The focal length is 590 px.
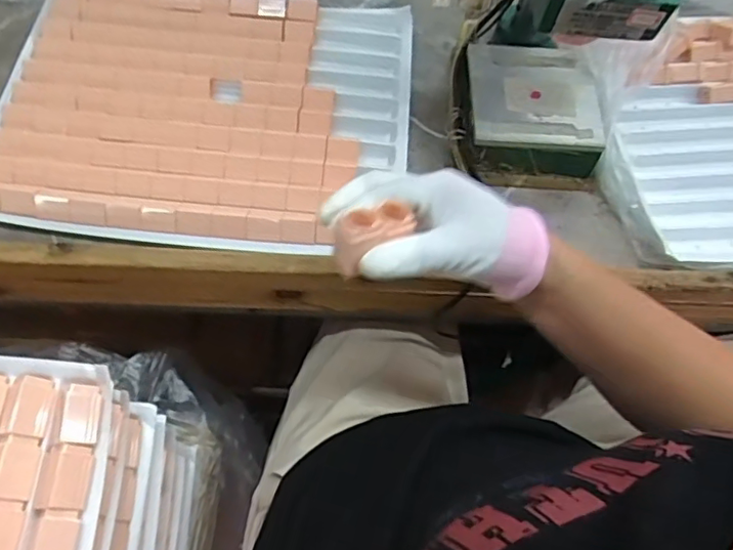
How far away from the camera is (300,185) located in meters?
0.536

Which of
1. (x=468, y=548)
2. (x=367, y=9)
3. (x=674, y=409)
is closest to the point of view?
(x=468, y=548)

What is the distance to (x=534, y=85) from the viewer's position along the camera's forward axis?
577 mm

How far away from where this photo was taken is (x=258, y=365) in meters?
1.063

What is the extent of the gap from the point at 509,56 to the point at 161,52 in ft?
1.146

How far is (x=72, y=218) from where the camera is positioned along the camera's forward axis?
505 millimetres

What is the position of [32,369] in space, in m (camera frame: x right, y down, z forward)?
(-0.219, 0.062, 0.379)

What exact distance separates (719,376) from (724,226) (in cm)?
22.0

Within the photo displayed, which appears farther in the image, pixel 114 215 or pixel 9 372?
pixel 114 215

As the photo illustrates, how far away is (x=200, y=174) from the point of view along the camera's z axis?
1.736 feet

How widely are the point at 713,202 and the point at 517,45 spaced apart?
24.4 centimetres

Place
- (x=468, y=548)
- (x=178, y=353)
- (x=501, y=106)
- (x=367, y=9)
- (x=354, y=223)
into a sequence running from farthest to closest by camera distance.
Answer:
1. (x=178, y=353)
2. (x=367, y=9)
3. (x=501, y=106)
4. (x=354, y=223)
5. (x=468, y=548)

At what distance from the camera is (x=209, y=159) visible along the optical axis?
0.534m

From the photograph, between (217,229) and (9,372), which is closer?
(9,372)

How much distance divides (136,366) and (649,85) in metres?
0.624

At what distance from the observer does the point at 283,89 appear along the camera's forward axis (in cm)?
57.5

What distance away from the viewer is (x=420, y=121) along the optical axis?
0.604 m

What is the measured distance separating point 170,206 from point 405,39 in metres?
0.312

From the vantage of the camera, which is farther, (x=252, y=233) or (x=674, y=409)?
(x=252, y=233)

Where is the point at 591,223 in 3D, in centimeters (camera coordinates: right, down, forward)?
(21.4, -4.9, 56.8)

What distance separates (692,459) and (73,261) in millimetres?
452

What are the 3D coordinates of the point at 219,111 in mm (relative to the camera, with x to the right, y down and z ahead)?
(-141, -157, 560)

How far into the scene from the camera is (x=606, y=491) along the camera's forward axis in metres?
0.266
